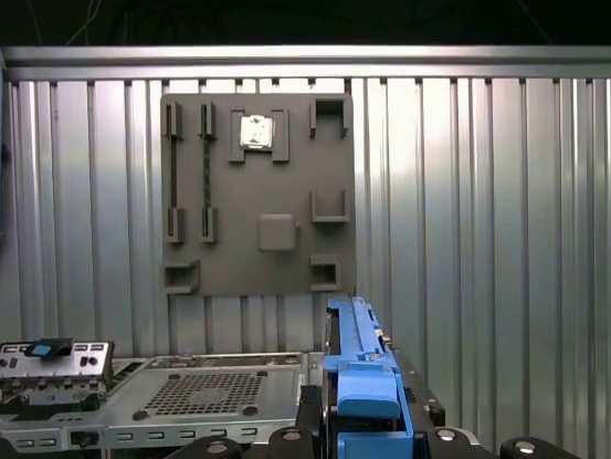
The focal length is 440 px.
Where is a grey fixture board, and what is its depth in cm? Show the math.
Location: (260, 165)
Edge pixels: (258, 94), (258, 293)
Span in the image = 293 − 94 = 199 px
Physical span ≈ 21.4 cm
Depth = focal length × physical span ÷ span in the image = 440 × 21.4 ÷ 199 = 47.3 cm
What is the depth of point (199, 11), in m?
1.275
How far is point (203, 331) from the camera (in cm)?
47.7
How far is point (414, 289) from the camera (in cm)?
48.8
